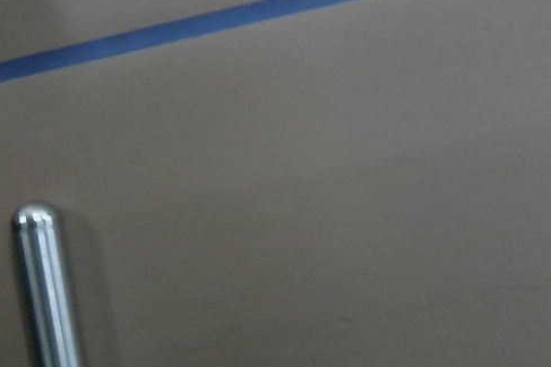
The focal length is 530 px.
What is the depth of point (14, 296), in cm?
27.7
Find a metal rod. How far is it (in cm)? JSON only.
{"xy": [35, 220], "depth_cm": 25.3}
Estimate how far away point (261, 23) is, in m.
0.252
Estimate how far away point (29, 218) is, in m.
0.253
